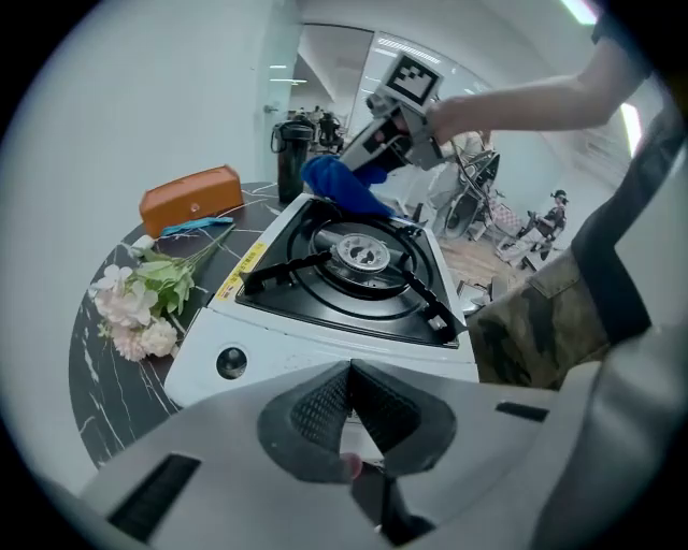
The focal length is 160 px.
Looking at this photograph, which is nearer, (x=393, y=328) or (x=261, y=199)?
(x=393, y=328)

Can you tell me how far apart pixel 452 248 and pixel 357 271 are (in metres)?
2.505

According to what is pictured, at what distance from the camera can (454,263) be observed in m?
1.877

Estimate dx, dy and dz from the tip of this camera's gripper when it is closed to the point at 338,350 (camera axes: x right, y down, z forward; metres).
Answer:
(-0.015, 0.000, 0.003)

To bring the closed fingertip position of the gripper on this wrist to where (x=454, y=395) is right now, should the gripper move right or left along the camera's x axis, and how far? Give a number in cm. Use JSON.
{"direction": "right", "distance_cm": 3.4}

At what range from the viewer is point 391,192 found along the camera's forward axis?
7.922ft

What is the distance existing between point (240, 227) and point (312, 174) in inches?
8.07

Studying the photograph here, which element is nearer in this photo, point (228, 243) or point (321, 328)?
point (321, 328)

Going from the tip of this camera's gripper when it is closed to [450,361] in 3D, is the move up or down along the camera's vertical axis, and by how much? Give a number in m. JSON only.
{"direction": "down", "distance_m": 0.021}

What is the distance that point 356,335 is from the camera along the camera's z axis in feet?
0.409

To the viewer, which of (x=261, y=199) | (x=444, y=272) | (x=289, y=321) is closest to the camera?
(x=289, y=321)

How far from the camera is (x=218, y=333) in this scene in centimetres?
10.0

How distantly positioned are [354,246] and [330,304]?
0.097 metres

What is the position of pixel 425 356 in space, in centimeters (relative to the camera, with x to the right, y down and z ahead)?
(6.6, 6.6, 12.3)

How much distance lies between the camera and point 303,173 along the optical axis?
0.216 metres

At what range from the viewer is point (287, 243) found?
0.177m

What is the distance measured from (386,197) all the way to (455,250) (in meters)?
1.379

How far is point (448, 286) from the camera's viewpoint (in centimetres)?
18.9

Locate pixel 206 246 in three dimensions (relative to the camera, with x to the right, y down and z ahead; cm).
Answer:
(-26.6, -6.0, 25.0)

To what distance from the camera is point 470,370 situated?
119 mm

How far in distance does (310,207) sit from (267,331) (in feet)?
0.647

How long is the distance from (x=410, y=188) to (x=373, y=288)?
8.964ft

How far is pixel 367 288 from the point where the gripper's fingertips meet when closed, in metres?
0.061

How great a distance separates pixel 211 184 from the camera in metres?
0.281

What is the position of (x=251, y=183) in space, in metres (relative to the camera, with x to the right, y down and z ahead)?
(-0.329, -0.326, 0.462)

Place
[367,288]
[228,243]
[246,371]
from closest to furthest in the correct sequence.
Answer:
[246,371], [367,288], [228,243]

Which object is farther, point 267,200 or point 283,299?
point 267,200
